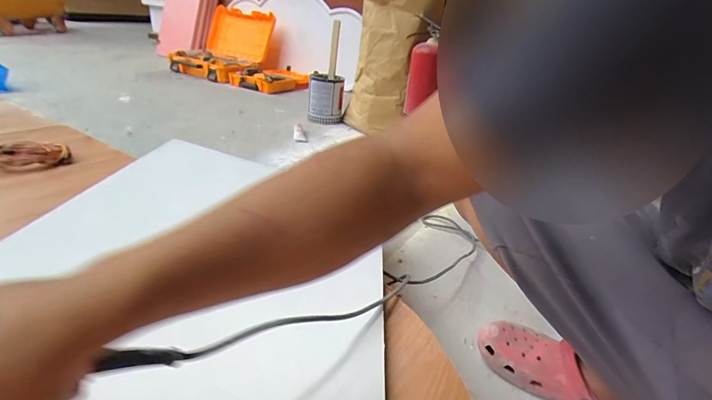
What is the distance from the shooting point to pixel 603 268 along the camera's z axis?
1.185ft

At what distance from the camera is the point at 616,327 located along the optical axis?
0.357 m

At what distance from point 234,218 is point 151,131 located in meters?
1.513

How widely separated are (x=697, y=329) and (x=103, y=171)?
1.034 metres

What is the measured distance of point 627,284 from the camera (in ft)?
1.129

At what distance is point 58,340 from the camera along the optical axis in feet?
0.577

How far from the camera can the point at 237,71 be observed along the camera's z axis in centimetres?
245.1

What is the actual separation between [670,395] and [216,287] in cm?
38.2

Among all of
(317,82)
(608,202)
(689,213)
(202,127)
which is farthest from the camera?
(317,82)

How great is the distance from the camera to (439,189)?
26.5 cm

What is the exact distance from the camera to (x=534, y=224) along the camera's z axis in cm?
40.6

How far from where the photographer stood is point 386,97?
1.494 metres

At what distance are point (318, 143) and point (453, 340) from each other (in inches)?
40.46

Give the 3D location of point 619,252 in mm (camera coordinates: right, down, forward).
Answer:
(248, 49, 349)

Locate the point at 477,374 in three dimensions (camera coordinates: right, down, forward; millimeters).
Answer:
(184, 265, 564)

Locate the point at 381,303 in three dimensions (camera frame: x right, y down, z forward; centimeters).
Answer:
(3.5, 14.2, 50.7)

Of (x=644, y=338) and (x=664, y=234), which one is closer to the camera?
(x=664, y=234)

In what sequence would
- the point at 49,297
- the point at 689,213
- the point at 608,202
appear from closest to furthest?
the point at 49,297, the point at 689,213, the point at 608,202

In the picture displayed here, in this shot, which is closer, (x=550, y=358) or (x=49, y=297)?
(x=49, y=297)

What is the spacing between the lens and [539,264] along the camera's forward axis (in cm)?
42.1

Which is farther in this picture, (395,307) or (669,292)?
(395,307)

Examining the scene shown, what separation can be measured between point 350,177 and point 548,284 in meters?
0.309

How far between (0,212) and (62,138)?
0.376 meters
